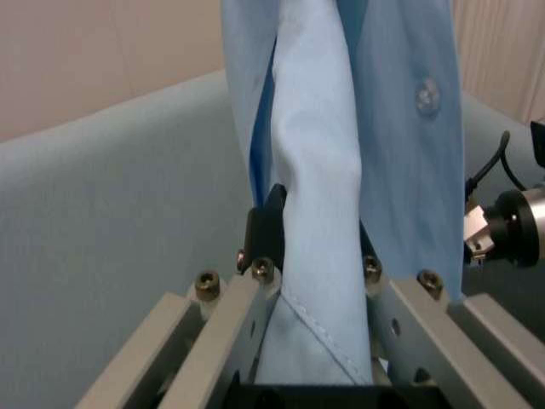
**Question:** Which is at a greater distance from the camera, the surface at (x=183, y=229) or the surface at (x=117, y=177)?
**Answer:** the surface at (x=183, y=229)

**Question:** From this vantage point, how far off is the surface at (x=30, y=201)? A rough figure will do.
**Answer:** approximately 459 mm

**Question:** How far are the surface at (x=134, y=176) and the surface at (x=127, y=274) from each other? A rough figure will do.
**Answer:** approximately 153 mm

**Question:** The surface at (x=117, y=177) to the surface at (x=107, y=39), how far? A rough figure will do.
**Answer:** approximately 200 mm

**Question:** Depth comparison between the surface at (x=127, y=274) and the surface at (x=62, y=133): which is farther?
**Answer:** the surface at (x=127, y=274)

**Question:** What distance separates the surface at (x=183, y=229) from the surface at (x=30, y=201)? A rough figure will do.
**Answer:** approximately 263 mm

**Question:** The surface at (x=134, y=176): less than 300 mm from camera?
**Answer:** no

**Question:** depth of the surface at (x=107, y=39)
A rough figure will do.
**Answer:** approximately 525 mm

